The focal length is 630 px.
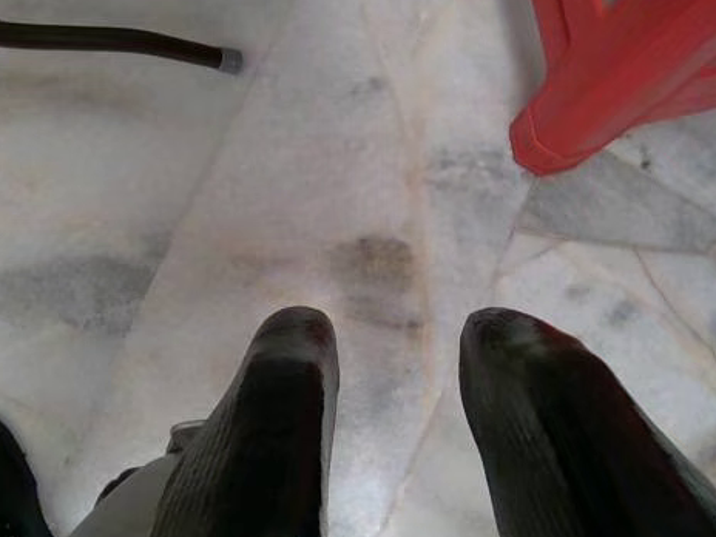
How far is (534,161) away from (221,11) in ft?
1.236

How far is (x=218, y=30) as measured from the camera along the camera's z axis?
68.4 centimetres

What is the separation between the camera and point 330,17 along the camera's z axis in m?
0.695

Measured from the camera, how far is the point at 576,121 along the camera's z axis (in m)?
0.579

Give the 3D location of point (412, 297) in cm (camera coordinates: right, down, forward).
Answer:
(5.7, 3.1, 67.0)

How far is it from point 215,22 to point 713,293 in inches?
24.27

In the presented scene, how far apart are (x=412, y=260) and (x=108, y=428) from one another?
36.5cm

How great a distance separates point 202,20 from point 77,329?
0.363 metres

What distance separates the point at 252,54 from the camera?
683 millimetres

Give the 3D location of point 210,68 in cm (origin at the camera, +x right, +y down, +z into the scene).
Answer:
(-16.2, -21.9, 67.8)

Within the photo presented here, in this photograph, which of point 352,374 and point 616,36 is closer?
point 616,36

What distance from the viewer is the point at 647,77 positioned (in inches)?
19.71

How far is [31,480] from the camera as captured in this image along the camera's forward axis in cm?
61.4

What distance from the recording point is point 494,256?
682 mm

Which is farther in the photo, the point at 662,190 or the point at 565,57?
the point at 662,190

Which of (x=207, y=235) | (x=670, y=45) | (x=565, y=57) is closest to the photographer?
(x=670, y=45)

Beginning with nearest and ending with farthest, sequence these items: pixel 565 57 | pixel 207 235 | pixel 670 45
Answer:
pixel 670 45 < pixel 565 57 < pixel 207 235

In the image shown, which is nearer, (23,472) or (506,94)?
(23,472)

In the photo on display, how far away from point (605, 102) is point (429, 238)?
216 millimetres

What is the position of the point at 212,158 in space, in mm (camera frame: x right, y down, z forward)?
(-158, -119, 667)

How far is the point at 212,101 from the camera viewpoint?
0.674 metres

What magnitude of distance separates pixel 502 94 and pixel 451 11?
0.358 ft

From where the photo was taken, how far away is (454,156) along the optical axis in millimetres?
689
